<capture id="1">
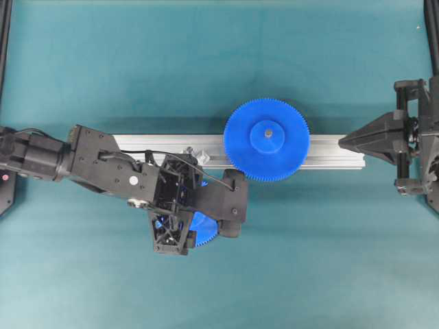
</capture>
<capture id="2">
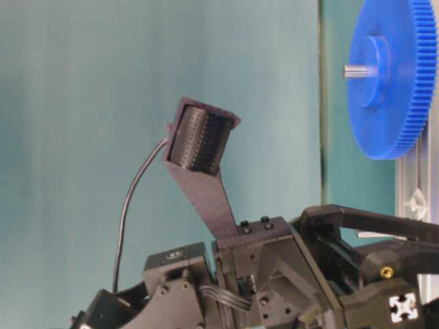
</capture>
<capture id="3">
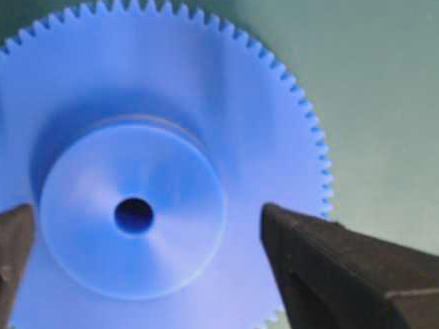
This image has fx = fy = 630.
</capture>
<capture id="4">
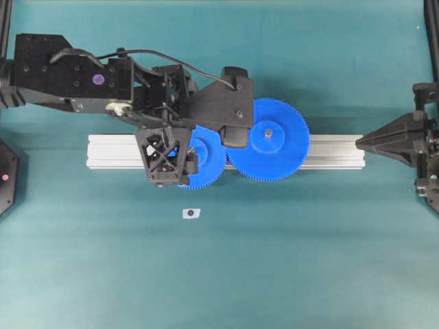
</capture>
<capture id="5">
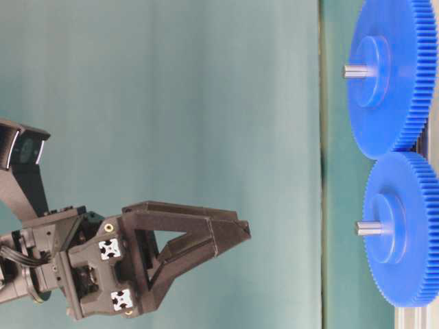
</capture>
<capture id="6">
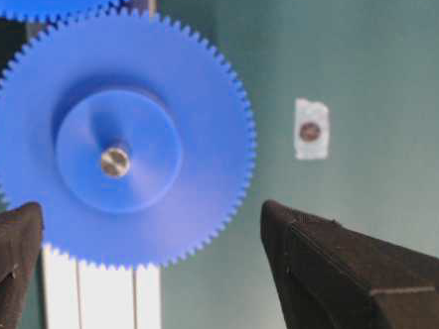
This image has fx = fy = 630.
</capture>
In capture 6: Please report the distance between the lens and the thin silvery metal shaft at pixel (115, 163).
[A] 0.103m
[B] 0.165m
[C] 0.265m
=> [C] 0.265m
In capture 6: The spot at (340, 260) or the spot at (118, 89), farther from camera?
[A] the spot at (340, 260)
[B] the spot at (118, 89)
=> [B] the spot at (118, 89)
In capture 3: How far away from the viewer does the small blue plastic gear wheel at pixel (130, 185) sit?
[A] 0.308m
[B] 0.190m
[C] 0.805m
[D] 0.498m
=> [B] 0.190m
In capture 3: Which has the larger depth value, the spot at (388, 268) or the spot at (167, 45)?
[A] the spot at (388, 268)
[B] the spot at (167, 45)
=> [B] the spot at (167, 45)
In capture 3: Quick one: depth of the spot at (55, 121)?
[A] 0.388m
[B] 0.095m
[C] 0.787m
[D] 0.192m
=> [D] 0.192m
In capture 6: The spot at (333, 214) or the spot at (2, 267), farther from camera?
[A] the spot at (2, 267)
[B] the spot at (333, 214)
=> [B] the spot at (333, 214)
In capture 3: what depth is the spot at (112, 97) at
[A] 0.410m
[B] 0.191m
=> [B] 0.191m
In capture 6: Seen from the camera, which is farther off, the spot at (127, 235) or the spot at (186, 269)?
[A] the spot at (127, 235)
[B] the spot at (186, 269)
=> [B] the spot at (186, 269)
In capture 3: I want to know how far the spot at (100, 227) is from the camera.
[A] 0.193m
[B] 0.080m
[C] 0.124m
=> [A] 0.193m
